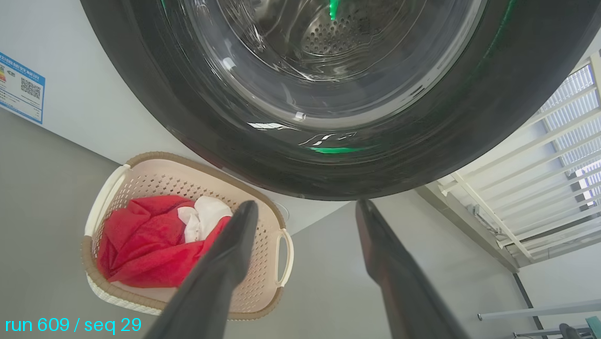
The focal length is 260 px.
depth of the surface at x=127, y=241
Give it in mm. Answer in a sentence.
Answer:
In this image, the depth of the surface at x=127, y=241 is roughly 395 mm.
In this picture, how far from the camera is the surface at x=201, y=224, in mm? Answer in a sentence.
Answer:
The camera sees the surface at x=201, y=224 at a depth of 425 mm.
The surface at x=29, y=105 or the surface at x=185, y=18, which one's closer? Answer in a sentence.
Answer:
Of the surface at x=29, y=105 and the surface at x=185, y=18, the one nearer the lens is the surface at x=185, y=18.
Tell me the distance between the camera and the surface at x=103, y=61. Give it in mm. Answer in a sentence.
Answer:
The camera sees the surface at x=103, y=61 at a depth of 340 mm.
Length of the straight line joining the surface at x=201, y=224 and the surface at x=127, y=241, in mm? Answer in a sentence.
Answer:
The actual distance between the surface at x=201, y=224 and the surface at x=127, y=241 is close to 113 mm.
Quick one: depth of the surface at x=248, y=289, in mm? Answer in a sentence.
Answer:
The camera's distance to the surface at x=248, y=289 comes out to 492 mm.
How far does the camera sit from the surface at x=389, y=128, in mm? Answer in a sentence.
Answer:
The range from the camera to the surface at x=389, y=128 is 376 mm.
